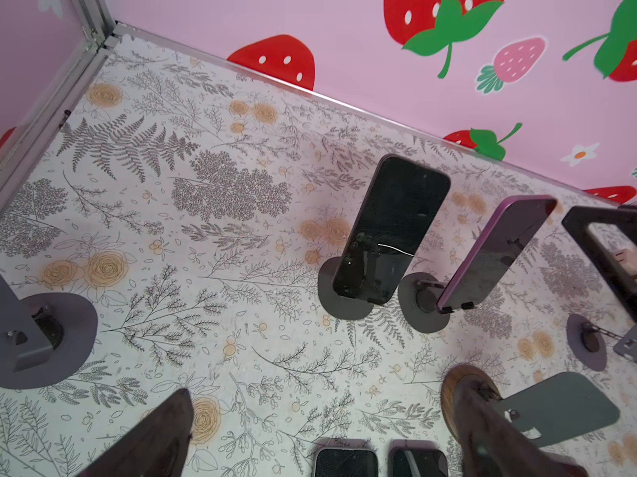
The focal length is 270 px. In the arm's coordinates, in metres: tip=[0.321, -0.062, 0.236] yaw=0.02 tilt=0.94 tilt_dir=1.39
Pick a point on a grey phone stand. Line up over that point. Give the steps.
Grey phone stand: pixel (32, 336)
Where the gripper would land: (266, 393)
Error right in the image ≈ -0.186 m
Error up in the image ≈ 0.039 m
Image right, in the arm's axes = (cos(yaw), sin(yaw)) = (cos(0.02), sin(0.02)) = (1.000, 0.020)
Image up, in the arm's axes = (-sin(yaw), cos(yaw)) = (-0.020, 1.000)
Move = error right × image right + error up × image up = -0.186 × (1.000, 0.020) + 0.039 × (-0.020, 1.000) = (-0.187, 0.035) m
New position = tip + move = (0.321, -0.062) + (-0.187, 0.035) = (0.134, -0.027) m
Distance to move = √((-0.187)² + 0.035²) = 0.190 m
Already lined up (within 0.02 m)? 0.190 ≥ 0.02, so no
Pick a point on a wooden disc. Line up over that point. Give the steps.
Wooden disc: pixel (460, 371)
Where the gripper would land: (266, 393)
Error right in the image ≈ 0.253 m
Error up in the image ≈ 0.021 m
Image right, in the arm's axes = (cos(yaw), sin(yaw)) = (cos(0.02), sin(0.02)) = (1.000, 0.020)
Image up, in the arm's axes = (-sin(yaw), cos(yaw)) = (-0.020, 1.000)
Move = error right × image right + error up × image up = 0.253 × (1.000, 0.020) + 0.021 × (-0.020, 1.000) = (0.253, 0.026) m
New position = tip + move = (0.321, -0.062) + (0.253, 0.026) = (0.574, -0.036) m
Distance to move = √(0.253² + 0.026²) = 0.254 m
Already lined up (within 0.02 m)? 0.254 ≥ 0.02, so no
